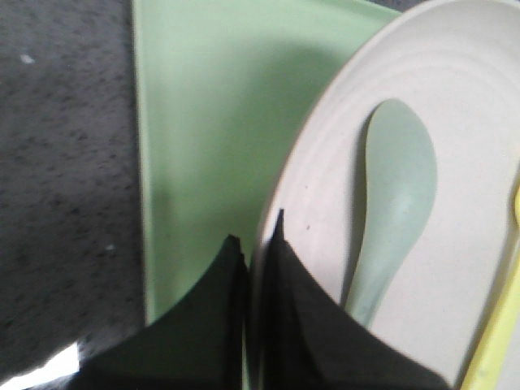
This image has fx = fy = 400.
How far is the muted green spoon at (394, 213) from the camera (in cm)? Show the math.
Physical span ≈ 8.4 cm
Endpoints: (385, 290), (408, 107)
Span in the image = √((408 − 385)² + (290 − 107)²) = 184 px
Distance from the camera = focal length × physical span ÷ span in the image = 400 × 8.4 ÷ 184 = 18.3 cm
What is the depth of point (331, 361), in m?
0.062
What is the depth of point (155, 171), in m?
0.190
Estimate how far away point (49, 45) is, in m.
0.180
